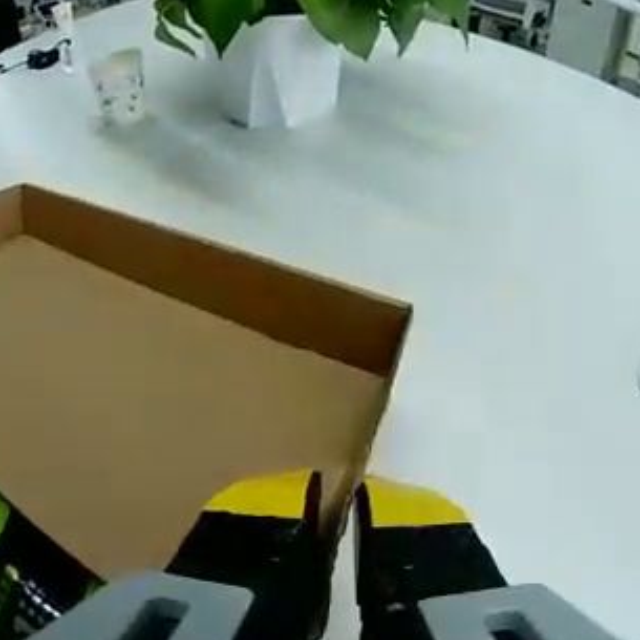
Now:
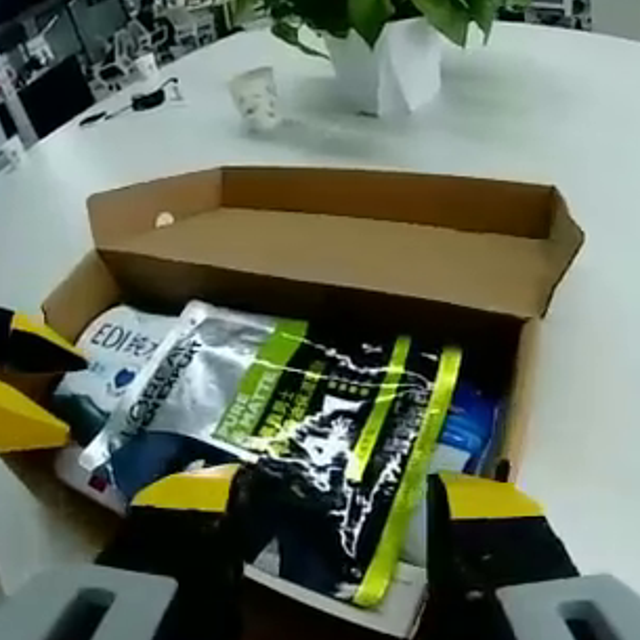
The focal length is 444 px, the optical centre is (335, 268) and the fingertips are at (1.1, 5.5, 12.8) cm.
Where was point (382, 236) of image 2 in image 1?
[178, 330]
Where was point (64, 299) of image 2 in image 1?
out of view
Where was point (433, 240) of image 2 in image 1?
[237, 349]
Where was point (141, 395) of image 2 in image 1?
out of view
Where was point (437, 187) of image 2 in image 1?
[263, 277]
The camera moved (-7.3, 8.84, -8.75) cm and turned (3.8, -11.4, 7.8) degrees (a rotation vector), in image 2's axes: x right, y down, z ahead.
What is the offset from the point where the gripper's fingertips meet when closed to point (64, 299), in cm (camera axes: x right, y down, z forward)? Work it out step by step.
Match in image 1: out of view, so can't triangulate
Estimated depth ~ 26.8 cm
Right of the camera ~ -19.0 cm
Down from the camera ~ 2.1 cm
Offset = (right, down, depth) - fingertips = (-19.0, 2.1, 26.8) - (1.1, 5.5, 12.8) = (-20.1, -3.4, 14.0) cm
Between the fingers? no
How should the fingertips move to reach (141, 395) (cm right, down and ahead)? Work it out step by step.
Match in image 1: out of view, so can't triangulate
Estimated depth ~ 20.8 cm
Right of the camera ~ -10.0 cm
Down from the camera ~ 6.6 cm
Offset = (right, down, depth) - fingertips = (-10.0, 6.6, 20.8) - (1.1, 5.5, 12.8) = (-11.1, 1.1, 8.0) cm
Between the fingers? no
